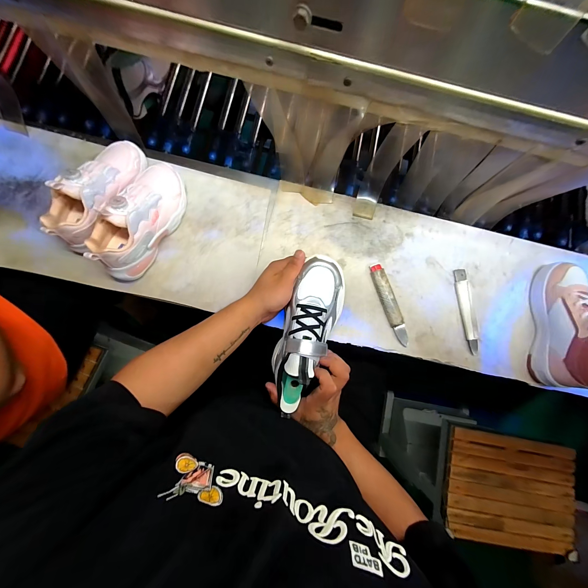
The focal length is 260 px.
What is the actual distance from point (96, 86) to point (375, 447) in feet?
4.556

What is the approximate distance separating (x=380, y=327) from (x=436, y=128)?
326 millimetres

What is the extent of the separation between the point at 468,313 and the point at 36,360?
34.53 inches

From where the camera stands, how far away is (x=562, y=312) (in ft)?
1.535

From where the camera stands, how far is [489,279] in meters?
0.531

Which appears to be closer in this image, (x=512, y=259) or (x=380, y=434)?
(x=512, y=259)

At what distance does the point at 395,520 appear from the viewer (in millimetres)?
370

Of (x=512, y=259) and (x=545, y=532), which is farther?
(x=545, y=532)

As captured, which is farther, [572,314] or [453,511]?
[453,511]

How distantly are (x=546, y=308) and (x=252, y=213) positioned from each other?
605mm

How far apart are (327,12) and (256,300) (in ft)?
1.935

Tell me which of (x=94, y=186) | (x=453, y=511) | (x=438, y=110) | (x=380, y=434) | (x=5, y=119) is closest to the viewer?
(x=438, y=110)

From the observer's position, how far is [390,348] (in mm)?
494

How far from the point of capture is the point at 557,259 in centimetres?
53.8

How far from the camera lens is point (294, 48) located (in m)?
0.295

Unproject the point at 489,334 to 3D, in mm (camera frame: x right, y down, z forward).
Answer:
(389, 81, 507)

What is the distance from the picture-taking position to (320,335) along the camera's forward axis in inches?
15.99

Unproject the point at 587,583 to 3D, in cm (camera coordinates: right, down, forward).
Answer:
(126.1, 124.7, 109.8)

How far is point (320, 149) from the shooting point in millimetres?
436

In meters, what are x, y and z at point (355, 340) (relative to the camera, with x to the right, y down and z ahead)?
(0.119, 0.090, 0.492)

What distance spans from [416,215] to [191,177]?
0.468 m

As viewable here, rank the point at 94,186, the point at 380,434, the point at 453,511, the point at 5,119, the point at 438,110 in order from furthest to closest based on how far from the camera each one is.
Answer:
the point at 380,434
the point at 453,511
the point at 5,119
the point at 94,186
the point at 438,110

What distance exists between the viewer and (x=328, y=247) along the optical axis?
518 millimetres
